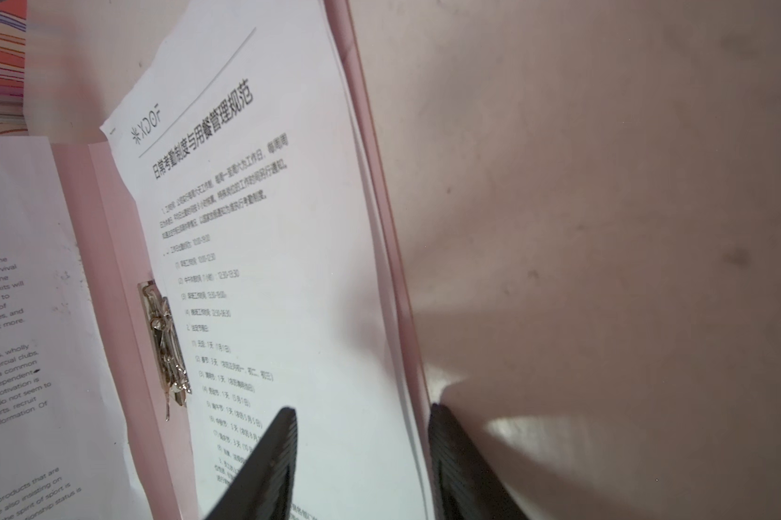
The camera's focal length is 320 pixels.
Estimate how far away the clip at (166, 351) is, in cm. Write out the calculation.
Real size ~ 8.8 cm
Endpoints: (152, 280), (178, 404)
Size in pixels = sqrt((178 - 152)**2 + (404 - 280)**2) = 127 px
Distance from the camera = focal length * real size / size in pixels = 320 * 8.8 / 127 = 22.2 cm
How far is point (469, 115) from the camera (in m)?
0.074
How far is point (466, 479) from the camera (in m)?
0.065
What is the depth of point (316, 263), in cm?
11.4
